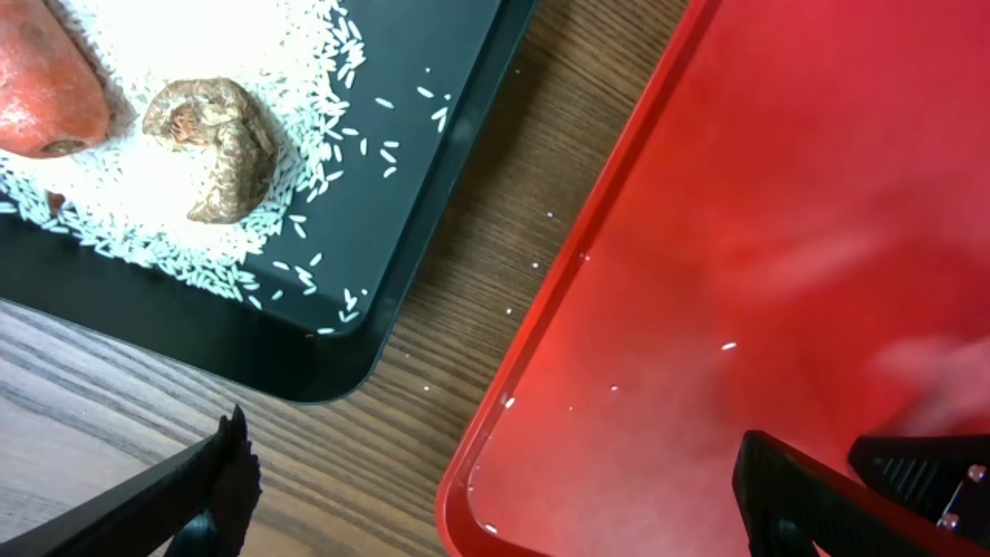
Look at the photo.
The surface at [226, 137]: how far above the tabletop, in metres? Roughly 0.028 m.
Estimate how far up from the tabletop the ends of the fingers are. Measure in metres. Roughly 0.123 m.
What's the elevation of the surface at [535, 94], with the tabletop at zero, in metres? Roughly 0.000 m.
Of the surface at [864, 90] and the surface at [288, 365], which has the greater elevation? The surface at [288, 365].
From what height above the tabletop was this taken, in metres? Roughly 0.203 m.
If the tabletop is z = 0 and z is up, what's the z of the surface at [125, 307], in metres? Roughly 0.021 m.
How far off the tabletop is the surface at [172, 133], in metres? Roughly 0.017 m.
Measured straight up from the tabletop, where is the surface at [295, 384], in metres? Roughly 0.035 m.
